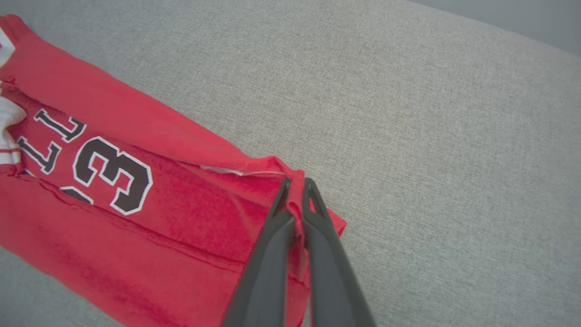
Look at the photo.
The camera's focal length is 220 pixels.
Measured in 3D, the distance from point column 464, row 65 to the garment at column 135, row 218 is 317 millimeters.
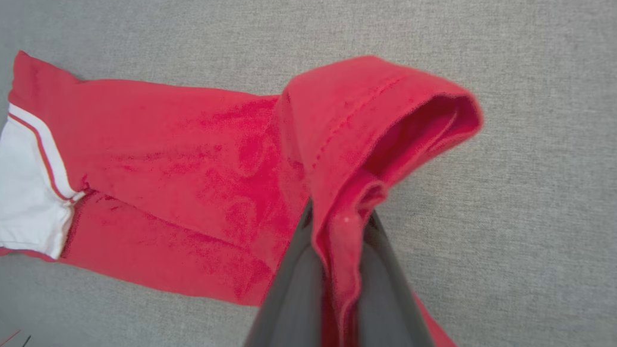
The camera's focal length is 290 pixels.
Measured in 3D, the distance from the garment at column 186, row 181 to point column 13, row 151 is 195 millimeters.
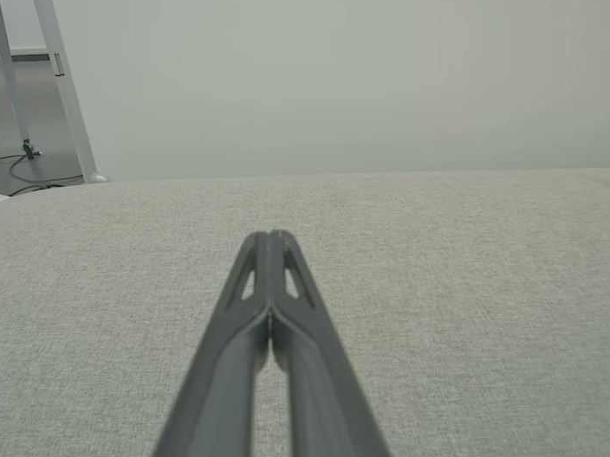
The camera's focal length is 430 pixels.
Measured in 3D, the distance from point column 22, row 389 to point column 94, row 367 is 41 millimeters.
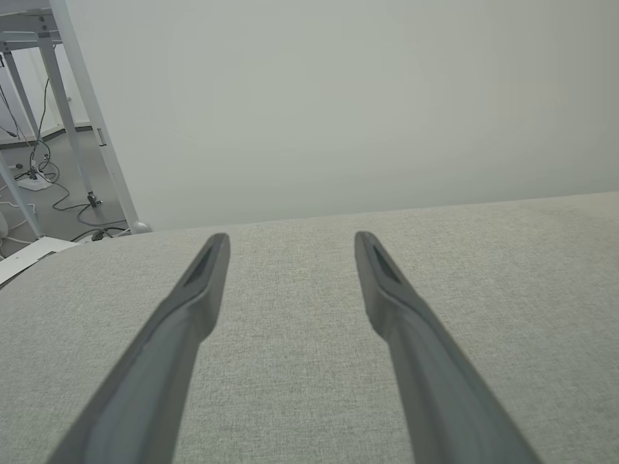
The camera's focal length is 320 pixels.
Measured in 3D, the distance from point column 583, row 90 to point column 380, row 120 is 354 millimeters.
